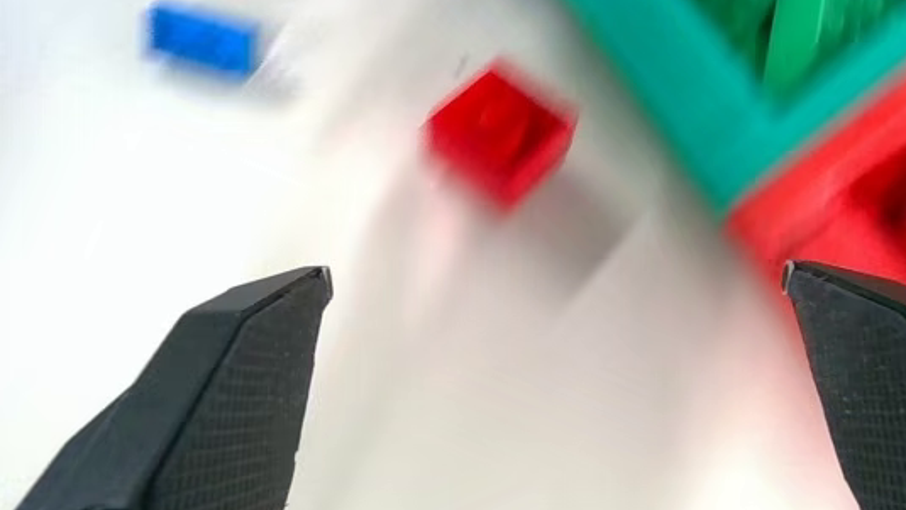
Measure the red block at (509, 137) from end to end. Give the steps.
Actual size ≈ 3.6 cm
Edges: (456, 94), (551, 170)
Apparent size = √((551 − 456)² + (170 − 94)²) = 122 px
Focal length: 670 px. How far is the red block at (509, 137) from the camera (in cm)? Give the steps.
Depth = focal length × actual size / apparent size = 670 × 3.6 / 122 = 19.8 cm
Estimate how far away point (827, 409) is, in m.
0.093
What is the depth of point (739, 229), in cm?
18.1
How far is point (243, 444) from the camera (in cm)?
7.2
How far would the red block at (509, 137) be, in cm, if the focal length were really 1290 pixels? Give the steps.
Depth = focal length × actual size / apparent size = 1290 × 3.6 / 122 = 38.1 cm
